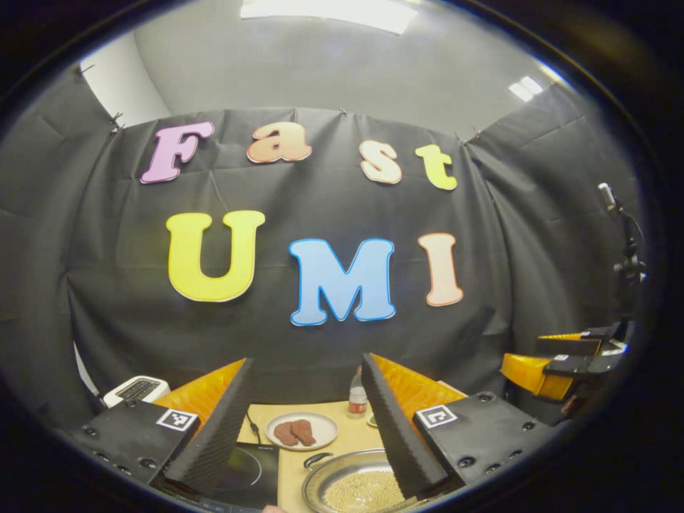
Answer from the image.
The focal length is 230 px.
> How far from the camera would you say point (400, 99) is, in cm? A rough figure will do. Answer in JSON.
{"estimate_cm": 166}
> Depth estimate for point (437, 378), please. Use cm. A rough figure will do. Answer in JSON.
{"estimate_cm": 77}
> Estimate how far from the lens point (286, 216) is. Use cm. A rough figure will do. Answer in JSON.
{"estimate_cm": 72}
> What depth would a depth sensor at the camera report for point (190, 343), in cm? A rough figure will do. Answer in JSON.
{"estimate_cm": 58}
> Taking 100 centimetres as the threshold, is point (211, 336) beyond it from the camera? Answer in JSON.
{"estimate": false}
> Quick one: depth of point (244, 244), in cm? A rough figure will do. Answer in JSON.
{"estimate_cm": 66}
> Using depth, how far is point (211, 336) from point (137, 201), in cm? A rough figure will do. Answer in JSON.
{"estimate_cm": 64}
